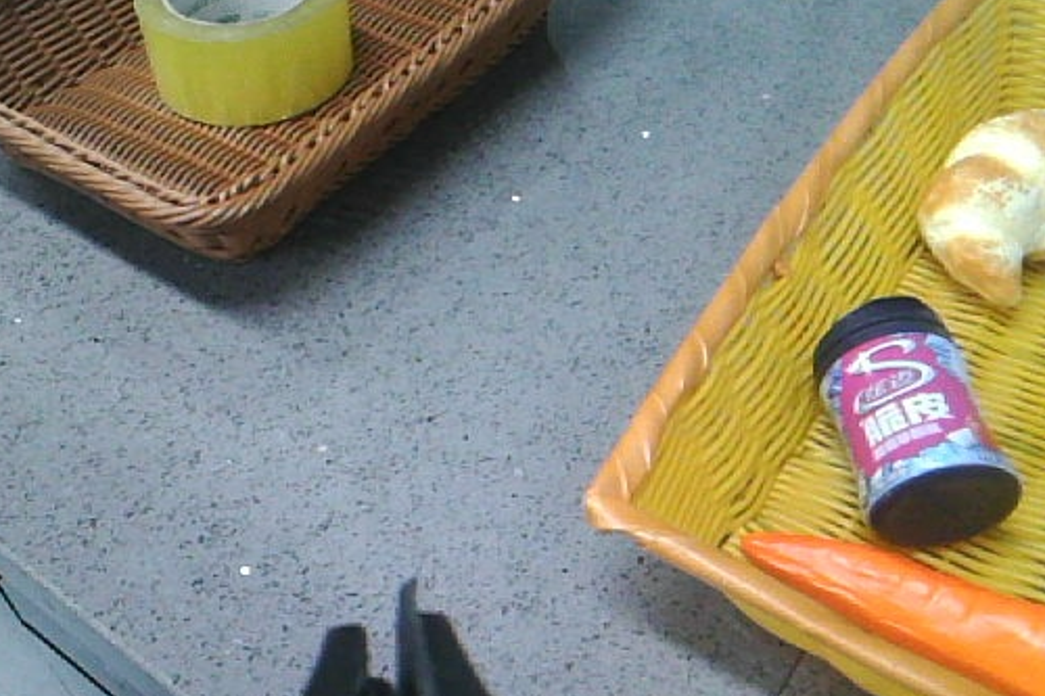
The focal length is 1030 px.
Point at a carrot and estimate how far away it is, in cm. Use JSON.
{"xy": [912, 611], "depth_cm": 31.8}
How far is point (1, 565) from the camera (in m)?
0.409
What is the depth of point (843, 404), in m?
0.368
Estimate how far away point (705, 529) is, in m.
0.354
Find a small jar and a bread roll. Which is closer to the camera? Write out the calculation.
Small jar: at (912, 423), depth ~ 34.3 cm
Bread roll: at (995, 193), depth ~ 41.4 cm
Comparison: 34.3 < 41.4
Closer to the camera: small jar
